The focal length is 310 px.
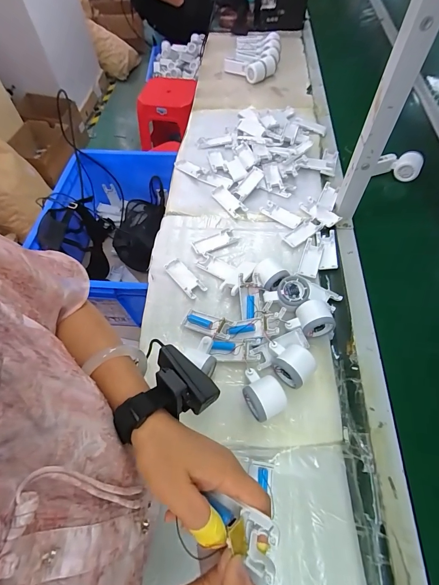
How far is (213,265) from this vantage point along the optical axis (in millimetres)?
670

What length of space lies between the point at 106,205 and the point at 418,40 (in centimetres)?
97.3

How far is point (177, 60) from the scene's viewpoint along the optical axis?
1.844 meters

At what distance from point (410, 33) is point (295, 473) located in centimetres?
68.6

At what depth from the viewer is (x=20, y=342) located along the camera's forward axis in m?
0.206

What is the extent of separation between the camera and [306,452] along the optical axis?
0.482 meters

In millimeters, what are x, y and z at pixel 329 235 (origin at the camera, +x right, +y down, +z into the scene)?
(253, -132, 706)

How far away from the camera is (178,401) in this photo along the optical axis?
291mm

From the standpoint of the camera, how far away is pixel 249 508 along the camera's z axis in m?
0.237

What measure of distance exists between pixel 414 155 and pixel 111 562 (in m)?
0.993

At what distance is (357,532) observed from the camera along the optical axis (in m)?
0.431

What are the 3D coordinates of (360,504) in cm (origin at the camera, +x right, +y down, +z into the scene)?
(20.6, 31.0, 44.9)

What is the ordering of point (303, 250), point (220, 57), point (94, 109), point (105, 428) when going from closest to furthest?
point (105, 428)
point (303, 250)
point (220, 57)
point (94, 109)

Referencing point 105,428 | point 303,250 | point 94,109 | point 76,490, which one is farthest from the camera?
point 94,109

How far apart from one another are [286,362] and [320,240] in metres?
0.332

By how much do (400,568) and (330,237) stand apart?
0.572 metres

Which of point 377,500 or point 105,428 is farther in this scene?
point 377,500

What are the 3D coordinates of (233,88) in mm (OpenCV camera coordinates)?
(48, -708, 1065)

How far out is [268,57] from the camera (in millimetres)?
1115

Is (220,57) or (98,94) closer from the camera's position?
(220,57)

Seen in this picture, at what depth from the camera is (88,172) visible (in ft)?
3.408

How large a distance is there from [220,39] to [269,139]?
758mm

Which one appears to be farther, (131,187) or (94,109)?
(94,109)
